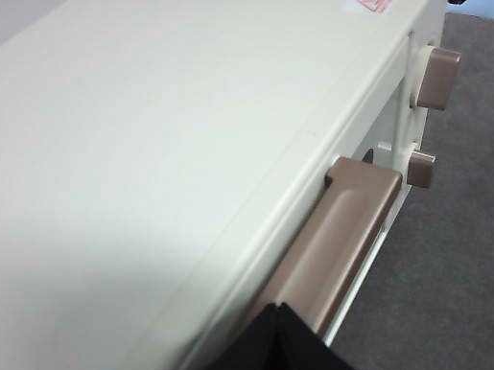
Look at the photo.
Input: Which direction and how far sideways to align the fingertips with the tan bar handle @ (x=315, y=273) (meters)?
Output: The left/right displacement of the tan bar handle @ (x=315, y=273) relative to the tool tip is 0.012 meters to the right.
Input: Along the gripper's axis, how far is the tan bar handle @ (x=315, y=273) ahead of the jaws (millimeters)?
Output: For the fingertips to be even with the tan bar handle @ (x=315, y=273), the arm must advance 31 millimeters.
